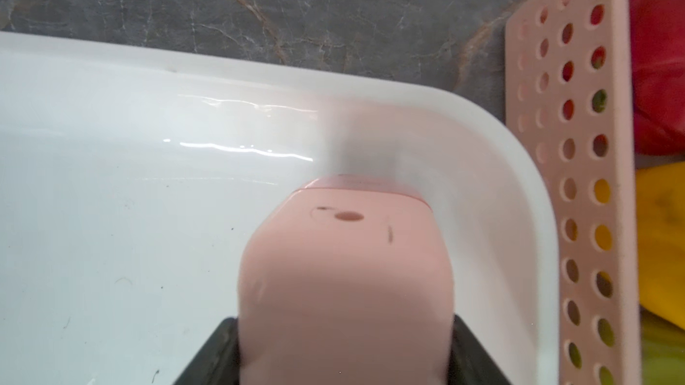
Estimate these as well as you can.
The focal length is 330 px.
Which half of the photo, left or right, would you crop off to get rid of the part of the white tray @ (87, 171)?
Left.
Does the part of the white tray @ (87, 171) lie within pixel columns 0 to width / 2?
Yes.
